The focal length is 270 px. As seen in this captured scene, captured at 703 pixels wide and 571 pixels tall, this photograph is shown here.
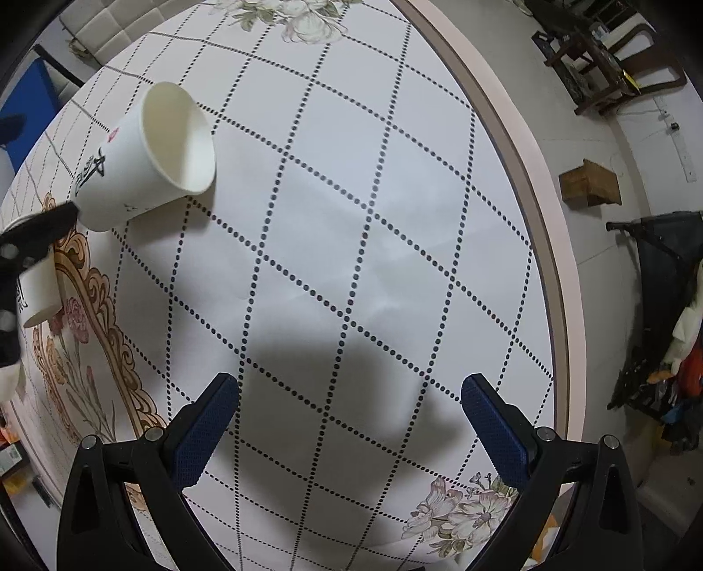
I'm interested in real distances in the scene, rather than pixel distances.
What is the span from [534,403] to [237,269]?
218mm

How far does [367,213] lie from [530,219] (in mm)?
108

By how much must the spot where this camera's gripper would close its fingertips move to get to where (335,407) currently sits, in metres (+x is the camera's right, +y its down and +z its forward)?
(-0.009, 0.028, 0.020)

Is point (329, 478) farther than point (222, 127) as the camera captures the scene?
Yes

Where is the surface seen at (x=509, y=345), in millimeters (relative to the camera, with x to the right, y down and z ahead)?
(101, 30, 147)

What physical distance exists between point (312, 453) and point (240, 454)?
0.169 ft

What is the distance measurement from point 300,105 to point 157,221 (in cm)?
11.4

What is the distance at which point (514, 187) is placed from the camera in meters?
0.138

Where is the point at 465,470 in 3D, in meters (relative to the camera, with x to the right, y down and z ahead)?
(0.087, 0.127, 0.157)

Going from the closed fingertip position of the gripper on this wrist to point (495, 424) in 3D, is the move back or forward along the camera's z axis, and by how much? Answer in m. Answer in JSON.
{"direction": "back", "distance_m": 0.055}

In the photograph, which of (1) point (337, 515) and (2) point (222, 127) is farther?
(1) point (337, 515)

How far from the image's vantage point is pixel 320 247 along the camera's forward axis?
0.139 meters

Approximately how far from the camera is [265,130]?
13.2 centimetres

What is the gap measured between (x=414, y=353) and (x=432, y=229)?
2.73 inches

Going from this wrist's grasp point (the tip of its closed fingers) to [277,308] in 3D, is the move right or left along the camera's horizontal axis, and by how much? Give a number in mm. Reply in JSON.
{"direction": "left", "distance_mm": 39}

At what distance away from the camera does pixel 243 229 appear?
137mm

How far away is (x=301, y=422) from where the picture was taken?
14.9 centimetres

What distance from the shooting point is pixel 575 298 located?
0.146 meters

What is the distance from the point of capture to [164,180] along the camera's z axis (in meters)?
0.100

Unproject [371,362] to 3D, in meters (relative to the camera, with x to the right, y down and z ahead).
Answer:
(0.013, 0.036, 0.146)

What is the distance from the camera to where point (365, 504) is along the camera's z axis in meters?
0.158

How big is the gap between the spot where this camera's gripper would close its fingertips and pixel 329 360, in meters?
0.020

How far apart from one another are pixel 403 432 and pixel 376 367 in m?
0.049

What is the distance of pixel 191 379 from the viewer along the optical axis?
5.68 inches
